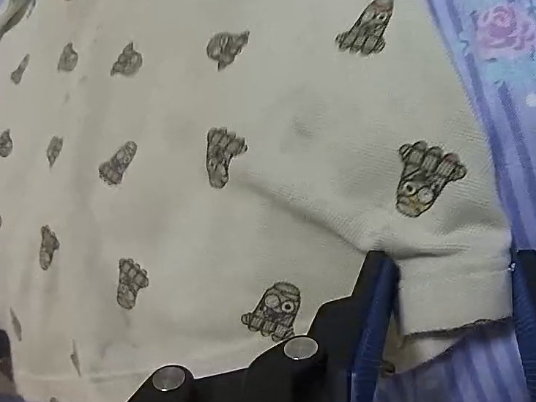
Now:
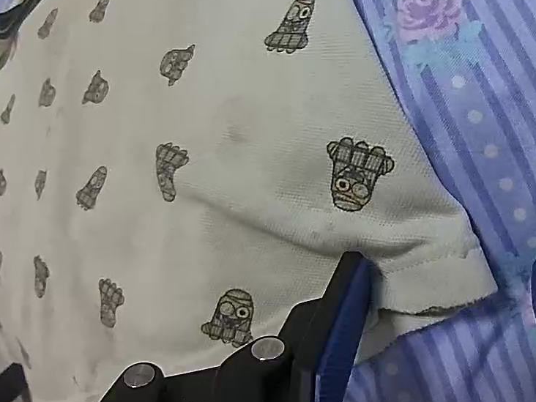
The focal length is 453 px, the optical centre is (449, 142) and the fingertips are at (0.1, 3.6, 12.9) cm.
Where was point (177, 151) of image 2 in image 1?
[233, 138]
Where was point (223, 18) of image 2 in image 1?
[283, 9]
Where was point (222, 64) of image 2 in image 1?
[282, 55]
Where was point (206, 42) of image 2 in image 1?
[262, 31]
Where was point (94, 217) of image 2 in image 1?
[119, 193]
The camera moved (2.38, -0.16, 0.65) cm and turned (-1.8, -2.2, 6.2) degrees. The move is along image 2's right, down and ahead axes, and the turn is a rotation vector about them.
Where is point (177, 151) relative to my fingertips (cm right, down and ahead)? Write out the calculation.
Match in image 1: (233, 138)
Lens distortion: too large to triangulate
Depth by eye ≈ 13.4 cm
Right of the camera ≈ -9.3 cm
Down from the camera ≈ 0.3 cm
Offset = (right, down, depth) - fingertips = (-9.3, 0.3, 13.4) - (0.1, 3.6, 12.9) = (-9.4, -3.3, 0.5) cm
If I closed now, would that point be between the fingertips? no
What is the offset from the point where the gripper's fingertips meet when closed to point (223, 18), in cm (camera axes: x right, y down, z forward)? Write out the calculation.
Match in image 1: (283, 9)
Lens distortion: too large to triangulate
Depth by eye ≈ 14.6 cm
Right of the camera ≈ -8.2 cm
Down from the camera ≈ -4.5 cm
Offset = (right, down, depth) - fingertips = (-8.2, -4.5, 14.6) - (0.1, 3.6, 12.9) = (-8.3, -8.1, 1.7) cm
If I closed now, would that point be between the fingertips? no
